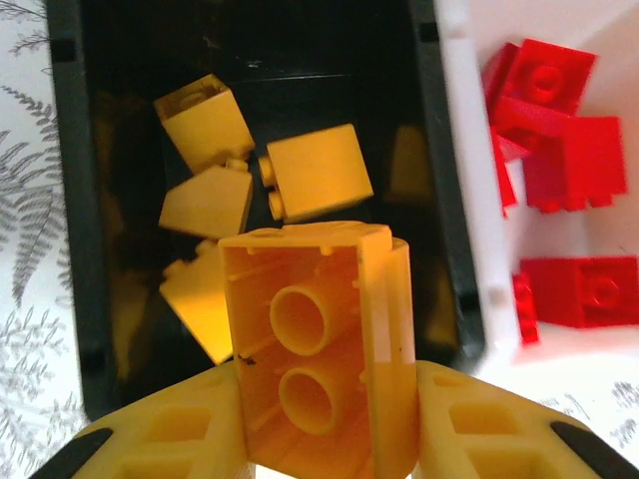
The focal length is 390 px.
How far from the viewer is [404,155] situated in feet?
0.471

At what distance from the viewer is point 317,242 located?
6.7cm

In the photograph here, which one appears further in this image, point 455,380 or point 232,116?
point 232,116

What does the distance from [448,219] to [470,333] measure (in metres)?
0.037

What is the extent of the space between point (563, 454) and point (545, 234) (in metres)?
0.182

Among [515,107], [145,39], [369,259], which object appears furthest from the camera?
[515,107]

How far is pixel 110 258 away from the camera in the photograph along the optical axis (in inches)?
4.54

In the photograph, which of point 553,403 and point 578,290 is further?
point 553,403

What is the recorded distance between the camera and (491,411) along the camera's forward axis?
0.225ft

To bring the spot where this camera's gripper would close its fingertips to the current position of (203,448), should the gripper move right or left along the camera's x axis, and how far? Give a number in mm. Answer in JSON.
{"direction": "left", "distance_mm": 20}

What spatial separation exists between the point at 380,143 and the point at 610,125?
4.55 inches

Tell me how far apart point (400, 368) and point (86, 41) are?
0.415 ft

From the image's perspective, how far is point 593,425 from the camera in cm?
21.1

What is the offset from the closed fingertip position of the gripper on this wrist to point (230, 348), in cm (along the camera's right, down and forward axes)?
(-3.9, 0.9, 6.1)

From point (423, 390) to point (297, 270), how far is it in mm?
36

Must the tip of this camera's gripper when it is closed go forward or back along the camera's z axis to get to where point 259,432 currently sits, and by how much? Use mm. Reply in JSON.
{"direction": "back", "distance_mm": 23}

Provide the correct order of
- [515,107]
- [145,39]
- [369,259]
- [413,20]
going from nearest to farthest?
[369,259] → [413,20] → [145,39] → [515,107]

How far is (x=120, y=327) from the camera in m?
0.115

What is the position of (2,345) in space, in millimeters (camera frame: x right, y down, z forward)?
(-145, 48, 174)

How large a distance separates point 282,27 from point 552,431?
158mm

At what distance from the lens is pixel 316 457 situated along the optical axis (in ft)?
0.250

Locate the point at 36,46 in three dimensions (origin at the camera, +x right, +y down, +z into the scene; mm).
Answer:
(-137, -93, 184)

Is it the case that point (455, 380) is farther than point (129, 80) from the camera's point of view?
No

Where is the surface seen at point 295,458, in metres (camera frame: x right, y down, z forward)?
(-0.006, 0.043, 0.077)

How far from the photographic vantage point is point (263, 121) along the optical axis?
19.4 centimetres

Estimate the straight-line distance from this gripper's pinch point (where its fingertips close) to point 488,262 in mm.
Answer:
66

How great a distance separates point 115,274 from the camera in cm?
11.7
